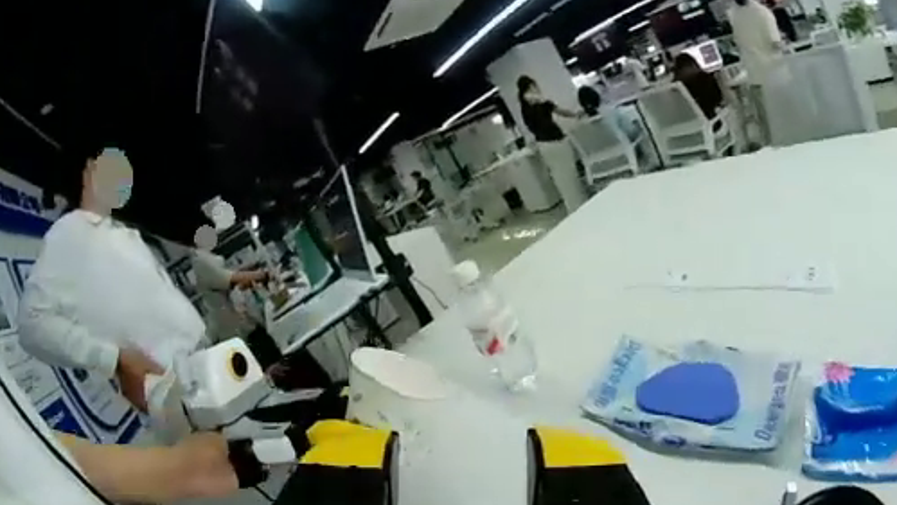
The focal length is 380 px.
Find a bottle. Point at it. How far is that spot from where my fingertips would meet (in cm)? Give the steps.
Where the fingertips would meet: at (486, 415), depth ~ 12.8 cm
Bottle: at (493, 324), depth ~ 43.6 cm
Ahead = object depth - fingertip depth = 43.6 - 12.8 = 30.8 cm
Right of the fingertips ~ 3.3 cm
Down from the fingertips ~ 1.9 cm
Total distance = sqrt(ahead**2 + right**2 + down**2) = sqrt(30.8**2 + 3.3**2 + 1.9**2) = 31.0 cm
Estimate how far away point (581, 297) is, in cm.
61.1
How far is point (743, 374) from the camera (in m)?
0.263
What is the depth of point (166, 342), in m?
0.709
